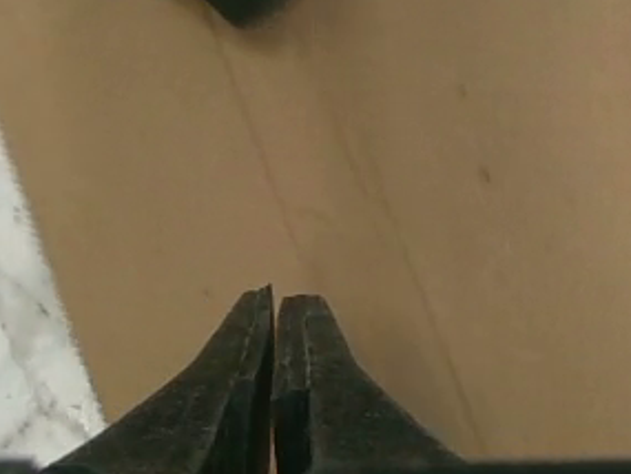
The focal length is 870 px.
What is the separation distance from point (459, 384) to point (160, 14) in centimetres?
9.6

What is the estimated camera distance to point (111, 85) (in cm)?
17.7

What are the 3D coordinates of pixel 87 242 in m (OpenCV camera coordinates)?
(-0.046, 0.001, 0.177)

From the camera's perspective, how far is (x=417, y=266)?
174mm

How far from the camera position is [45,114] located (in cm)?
17.7

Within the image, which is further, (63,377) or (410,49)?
(63,377)

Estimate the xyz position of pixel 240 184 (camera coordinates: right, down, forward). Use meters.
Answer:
(-0.015, -0.011, 0.176)

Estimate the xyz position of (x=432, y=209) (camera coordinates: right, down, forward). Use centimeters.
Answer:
(2.3, -0.6, 17.4)

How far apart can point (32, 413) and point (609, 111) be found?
6.39 inches

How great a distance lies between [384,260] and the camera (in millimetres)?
175

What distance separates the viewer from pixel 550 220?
0.569 feet

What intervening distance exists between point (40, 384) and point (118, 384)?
0.06 meters

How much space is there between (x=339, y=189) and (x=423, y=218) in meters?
0.02

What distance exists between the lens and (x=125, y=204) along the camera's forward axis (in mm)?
177

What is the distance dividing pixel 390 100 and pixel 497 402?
6.3 centimetres

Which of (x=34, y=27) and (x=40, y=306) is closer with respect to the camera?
(x=34, y=27)

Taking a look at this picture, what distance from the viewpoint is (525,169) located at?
0.570 ft

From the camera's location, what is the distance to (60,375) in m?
0.23

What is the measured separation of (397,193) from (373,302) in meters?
0.02

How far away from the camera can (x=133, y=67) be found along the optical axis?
0.18 metres

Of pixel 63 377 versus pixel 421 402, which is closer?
pixel 421 402
